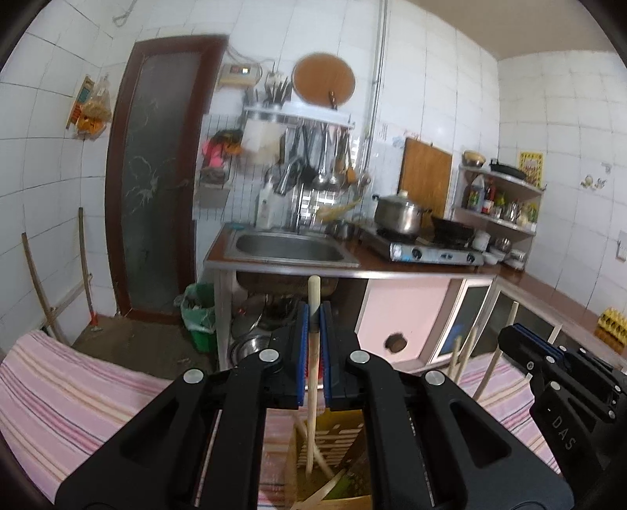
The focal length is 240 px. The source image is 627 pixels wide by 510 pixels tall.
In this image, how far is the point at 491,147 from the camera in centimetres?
155.2

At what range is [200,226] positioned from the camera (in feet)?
4.12

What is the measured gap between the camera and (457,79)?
1.30m

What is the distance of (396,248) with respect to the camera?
1.00 m

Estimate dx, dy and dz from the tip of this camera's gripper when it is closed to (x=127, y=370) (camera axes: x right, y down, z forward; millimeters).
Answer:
(-298, 159, 136)

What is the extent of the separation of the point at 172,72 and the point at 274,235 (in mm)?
1162

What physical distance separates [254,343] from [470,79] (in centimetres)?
248.3

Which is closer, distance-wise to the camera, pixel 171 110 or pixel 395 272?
pixel 395 272

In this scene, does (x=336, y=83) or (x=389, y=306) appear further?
(x=336, y=83)

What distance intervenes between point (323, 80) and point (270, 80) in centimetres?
29.9

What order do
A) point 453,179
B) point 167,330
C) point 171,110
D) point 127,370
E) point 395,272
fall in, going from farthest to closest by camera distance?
point 453,179, point 167,330, point 171,110, point 395,272, point 127,370

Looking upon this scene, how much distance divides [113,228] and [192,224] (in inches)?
22.85

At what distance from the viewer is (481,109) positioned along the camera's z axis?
4.674 ft

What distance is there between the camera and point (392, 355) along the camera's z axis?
3.968 feet

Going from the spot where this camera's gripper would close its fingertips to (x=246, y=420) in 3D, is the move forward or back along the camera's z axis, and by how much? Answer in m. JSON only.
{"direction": "back", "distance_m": 0.083}

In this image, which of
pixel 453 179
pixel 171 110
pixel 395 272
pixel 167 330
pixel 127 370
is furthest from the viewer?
pixel 453 179

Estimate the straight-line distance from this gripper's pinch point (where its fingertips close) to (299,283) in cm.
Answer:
80.9

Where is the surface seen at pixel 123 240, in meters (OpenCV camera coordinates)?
(-1.186, -0.057, 1.171)

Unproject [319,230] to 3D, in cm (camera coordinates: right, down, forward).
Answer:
(3.2, -10.8, 134.7)

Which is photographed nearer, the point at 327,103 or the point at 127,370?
the point at 127,370

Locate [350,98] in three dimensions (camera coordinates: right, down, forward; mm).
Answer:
(216, -882, 1207)

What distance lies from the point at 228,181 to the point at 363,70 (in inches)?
41.71

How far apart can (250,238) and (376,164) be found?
2.786 ft

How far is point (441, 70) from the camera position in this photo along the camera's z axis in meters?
1.25

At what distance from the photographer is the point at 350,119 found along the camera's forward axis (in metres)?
1.24

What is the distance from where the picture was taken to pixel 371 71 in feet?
3.85

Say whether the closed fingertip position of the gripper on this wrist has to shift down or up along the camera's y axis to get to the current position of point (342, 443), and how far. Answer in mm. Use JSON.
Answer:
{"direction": "down", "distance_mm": 145}
